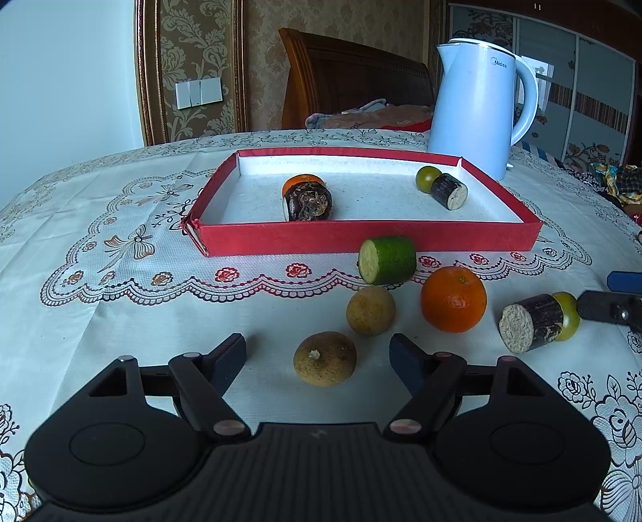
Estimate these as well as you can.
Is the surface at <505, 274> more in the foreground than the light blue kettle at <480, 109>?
Yep.
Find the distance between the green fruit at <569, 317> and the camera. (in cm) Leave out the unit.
14.5
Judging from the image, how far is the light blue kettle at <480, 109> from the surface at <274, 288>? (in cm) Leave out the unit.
41.9
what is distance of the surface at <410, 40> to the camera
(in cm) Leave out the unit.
182.8
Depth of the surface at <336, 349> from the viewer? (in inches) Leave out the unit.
5.5
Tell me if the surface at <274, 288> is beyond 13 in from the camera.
Nope.
